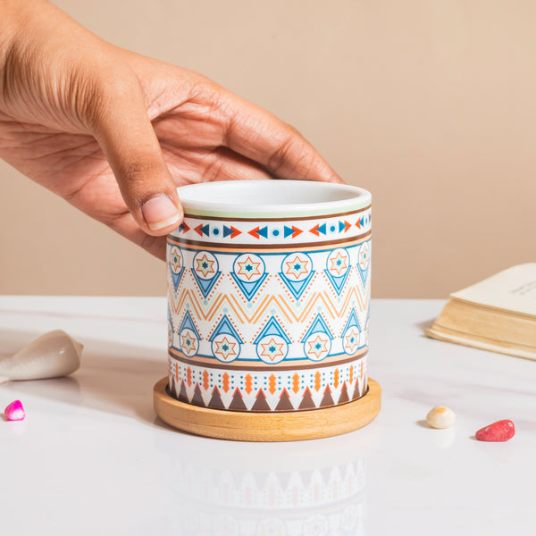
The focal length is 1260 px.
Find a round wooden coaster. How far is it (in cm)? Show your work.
Location: (268, 421)
Opposite edges: (157, 414), (373, 417)
Span in pixels = √((373 - 157)² + (417 - 414)²) = 216 px
Actual span ≈ 8.4 cm
Distance = focal length × actual span / span in pixels = 1260 × 8.4 / 216 = 49.0 cm
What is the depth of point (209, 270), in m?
0.48
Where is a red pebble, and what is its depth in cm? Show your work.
Location: (497, 431)
Opposite edges: (474, 436), (515, 427)
Span in pixels = √((515 - 474)² + (436 - 427)²) = 42 px
Actual span ≈ 1.6 cm
Distance = focal length × actual span / span in pixels = 1260 × 1.6 / 42 = 48.0 cm
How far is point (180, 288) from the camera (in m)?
0.50
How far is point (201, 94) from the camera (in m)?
0.63
